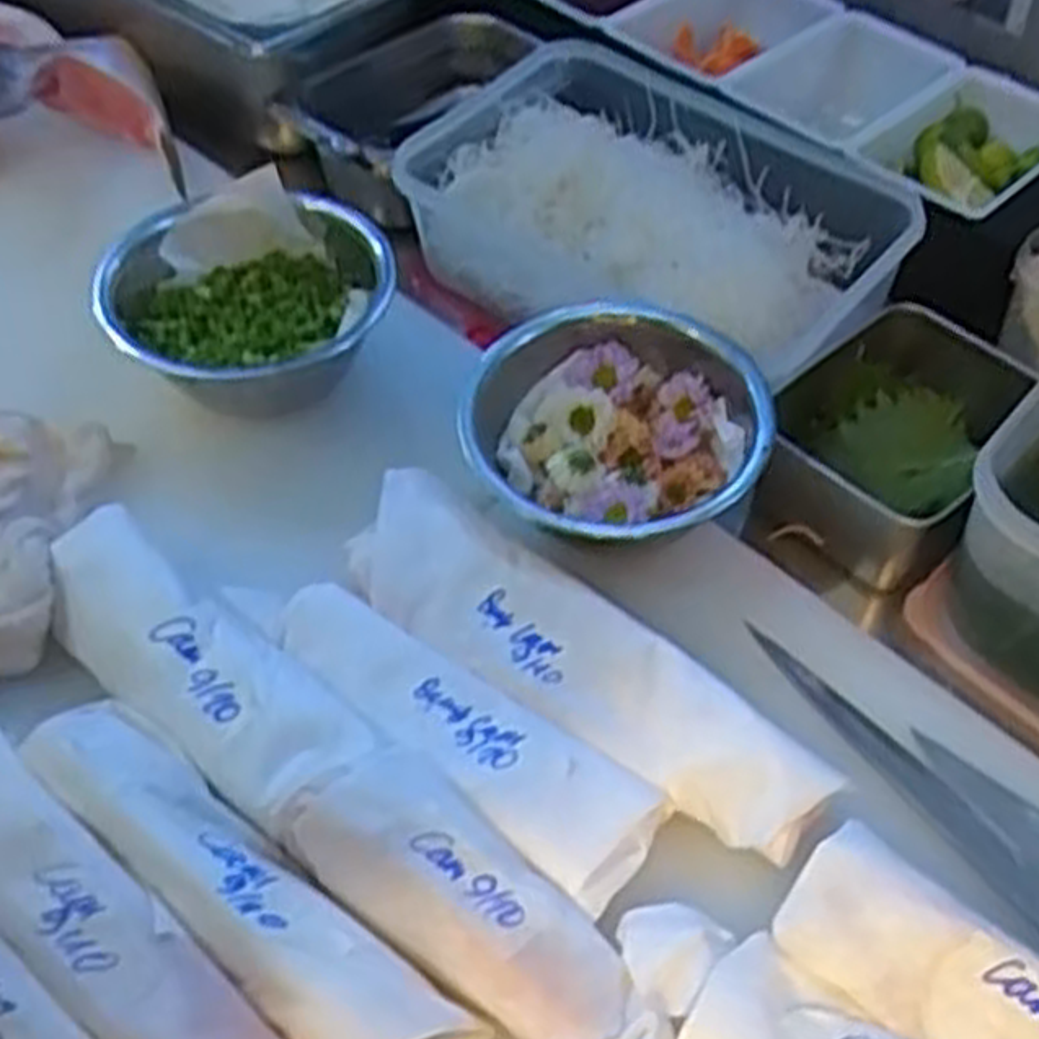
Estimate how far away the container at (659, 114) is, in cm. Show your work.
Opposite edges: (425, 127), (868, 321)
Physical span ≈ 26.6 cm
Span in pixels = √((868 − 425)² + (321 − 127)²) = 484 px
Focal length ≈ 1250 px
Distance = focal length × physical span ÷ span in pixels = 1250 × 26.6 ÷ 484 = 68.7 cm
